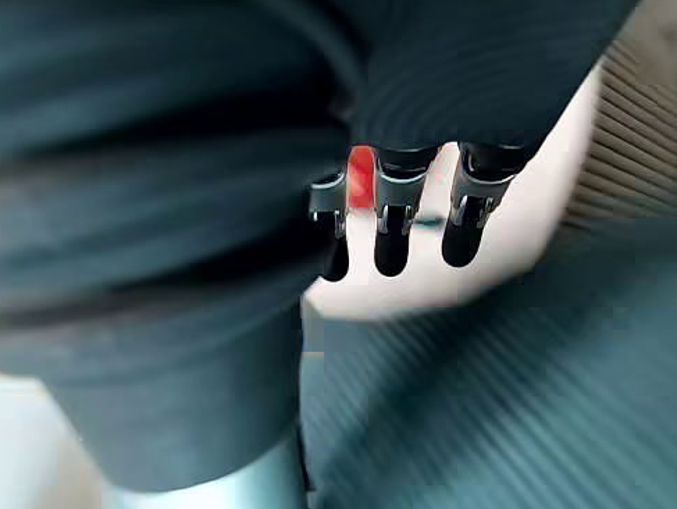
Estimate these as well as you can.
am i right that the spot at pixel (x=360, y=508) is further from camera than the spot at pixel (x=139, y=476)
yes
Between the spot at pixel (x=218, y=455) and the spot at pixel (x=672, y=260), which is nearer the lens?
the spot at pixel (x=218, y=455)
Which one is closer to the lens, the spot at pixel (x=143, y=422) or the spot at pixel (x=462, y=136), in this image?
the spot at pixel (x=143, y=422)
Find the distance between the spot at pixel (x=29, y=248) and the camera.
5 cm
